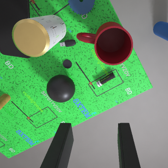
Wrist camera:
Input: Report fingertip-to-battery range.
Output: 26.8 cm
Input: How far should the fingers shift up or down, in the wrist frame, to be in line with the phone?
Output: up: 6.8 cm
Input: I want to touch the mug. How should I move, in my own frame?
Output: right: 1.6 cm, up: 0.6 cm, forward: 26.9 cm
